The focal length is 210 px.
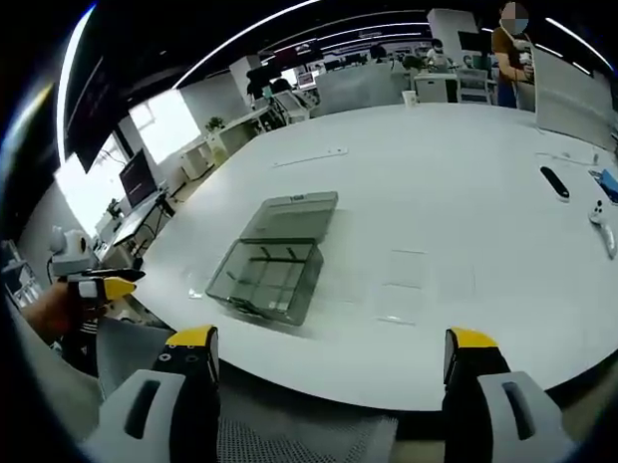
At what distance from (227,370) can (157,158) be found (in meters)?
5.040

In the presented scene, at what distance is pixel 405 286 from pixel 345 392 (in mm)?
148

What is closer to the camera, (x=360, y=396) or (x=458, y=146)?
(x=360, y=396)

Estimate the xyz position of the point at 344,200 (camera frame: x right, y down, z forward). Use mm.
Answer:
(70, -62, 413)

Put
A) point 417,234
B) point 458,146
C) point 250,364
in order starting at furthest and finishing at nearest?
point 458,146
point 417,234
point 250,364

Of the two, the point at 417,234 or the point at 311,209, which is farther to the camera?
the point at 311,209

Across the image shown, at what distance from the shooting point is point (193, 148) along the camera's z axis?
3911 millimetres

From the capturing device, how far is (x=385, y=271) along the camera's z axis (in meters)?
0.266

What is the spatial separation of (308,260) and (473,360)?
22.5cm

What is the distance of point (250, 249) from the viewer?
36.5 cm

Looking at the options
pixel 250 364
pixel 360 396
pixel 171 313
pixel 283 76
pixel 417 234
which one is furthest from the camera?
pixel 283 76

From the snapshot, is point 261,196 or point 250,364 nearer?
point 250,364

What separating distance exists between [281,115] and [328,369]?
454.2 centimetres

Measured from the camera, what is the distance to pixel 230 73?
4.696m

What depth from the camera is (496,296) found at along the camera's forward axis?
0.556 ft

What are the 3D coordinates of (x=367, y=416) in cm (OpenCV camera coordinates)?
(5.5, 18.8, 14.5)

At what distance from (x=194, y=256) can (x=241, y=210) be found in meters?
0.176

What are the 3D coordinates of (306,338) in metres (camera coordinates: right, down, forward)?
(-0.005, 0.132, 0.237)

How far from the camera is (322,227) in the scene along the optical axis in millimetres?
319

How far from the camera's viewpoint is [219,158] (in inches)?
151.88

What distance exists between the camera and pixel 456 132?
1.609 ft

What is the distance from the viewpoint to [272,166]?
0.710 metres

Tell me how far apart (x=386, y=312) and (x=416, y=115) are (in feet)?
2.721
